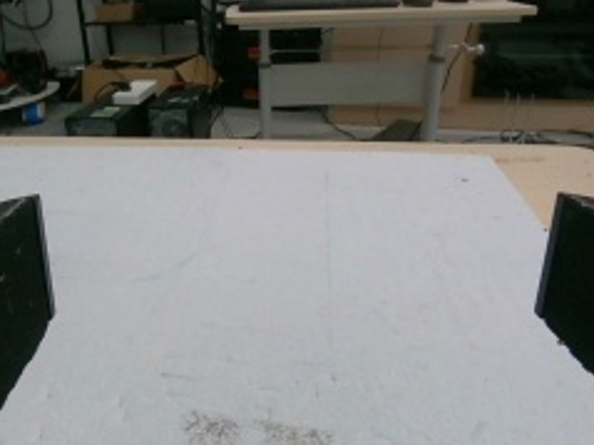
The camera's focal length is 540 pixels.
<question>depth of the spot at (68, 13)</question>
<answer>3.09 m</answer>
<question>Estimate depth: the spot at (535, 254).</question>
<answer>0.30 m</answer>
<question>Estimate depth: the spot at (207, 28).</question>
<answer>3.03 m</answer>
<question>Which sits closer to the camera, the spot at (495, 41) or the spot at (242, 18), in this frame?</question>
<answer>The spot at (242, 18)</answer>
<question>Give the depth of the spot at (533, 277) relative to the camera.</question>
<answer>0.28 m</answer>
